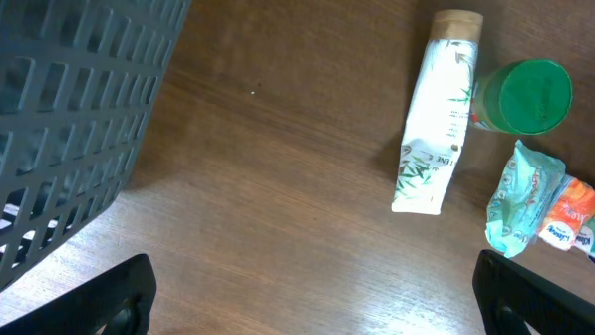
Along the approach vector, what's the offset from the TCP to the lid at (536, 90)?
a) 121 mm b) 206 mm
b
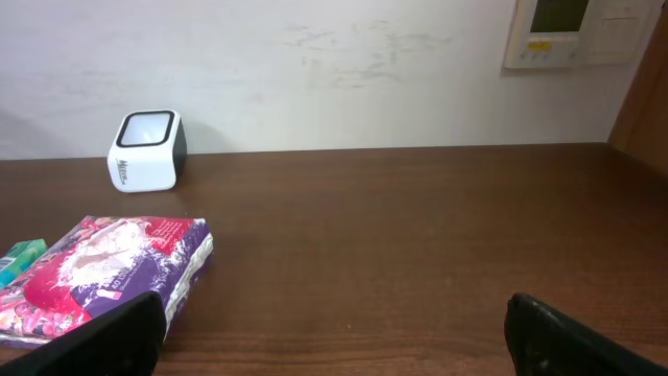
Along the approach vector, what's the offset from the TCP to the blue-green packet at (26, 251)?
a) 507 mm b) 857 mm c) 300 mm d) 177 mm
d
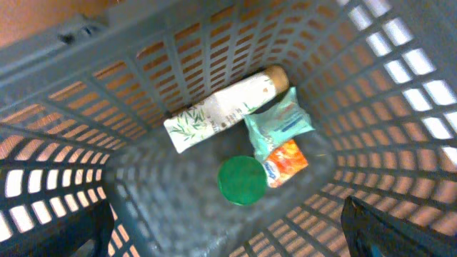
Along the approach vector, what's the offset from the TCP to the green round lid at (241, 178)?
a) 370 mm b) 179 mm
b
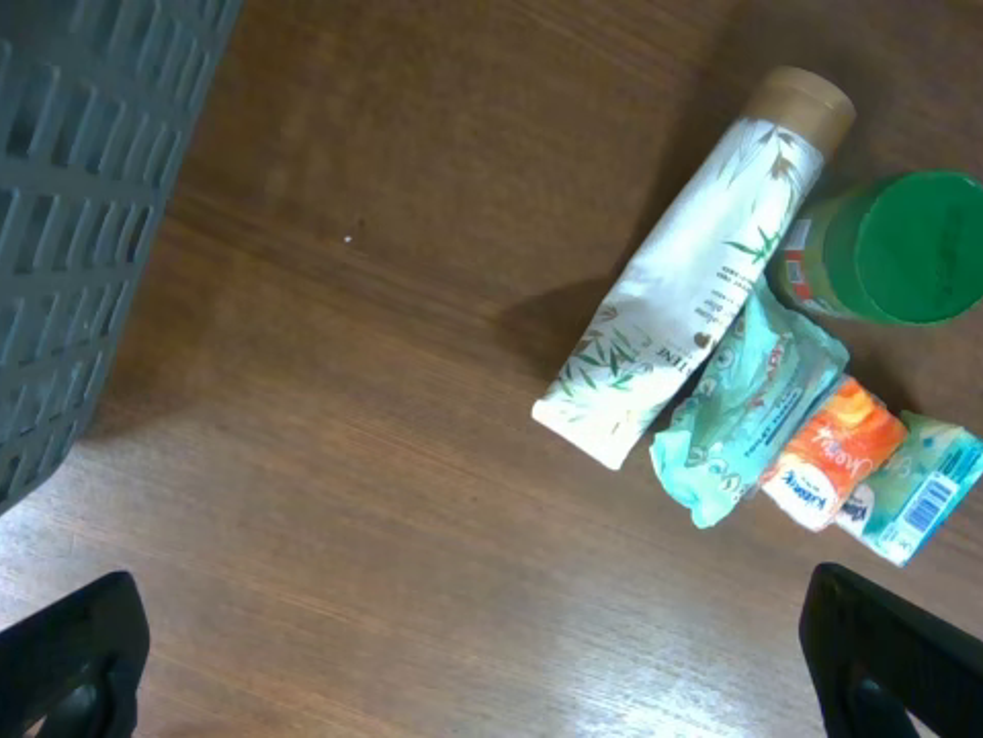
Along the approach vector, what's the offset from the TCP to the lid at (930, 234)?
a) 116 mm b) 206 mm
b
